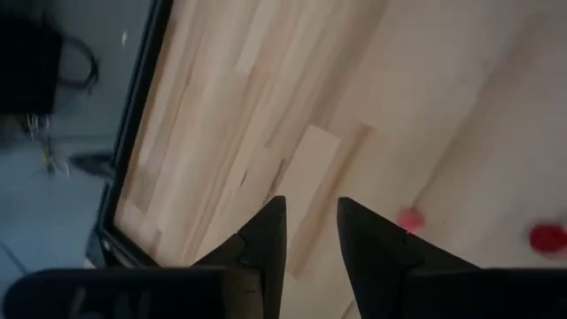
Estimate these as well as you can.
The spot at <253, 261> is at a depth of 60 mm.
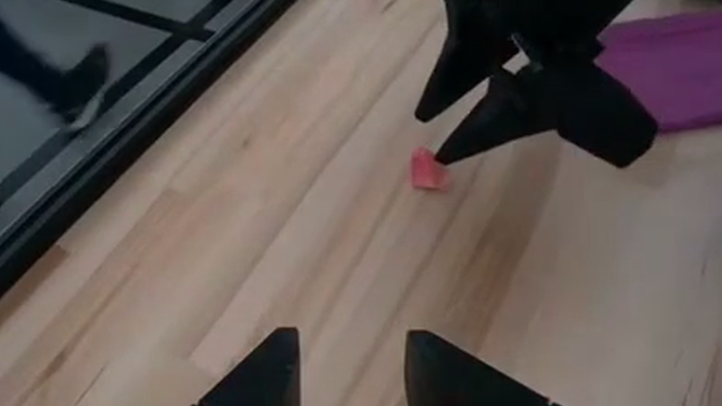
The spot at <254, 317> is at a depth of 340 mm.
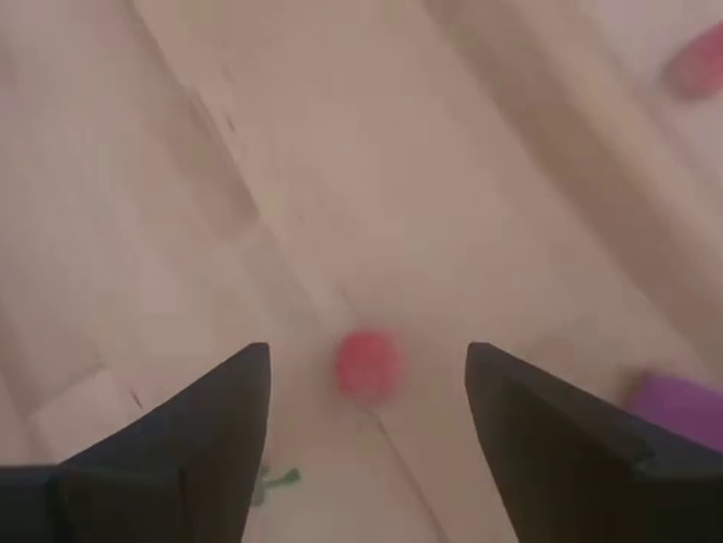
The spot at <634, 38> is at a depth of 212 mm.
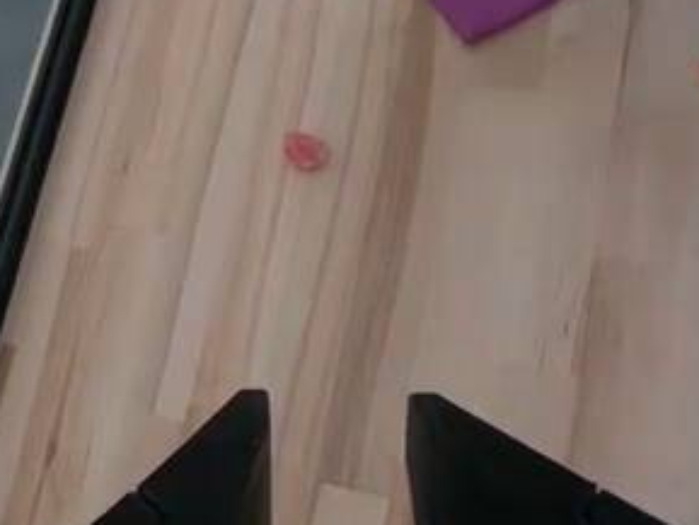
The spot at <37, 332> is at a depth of 531 mm.
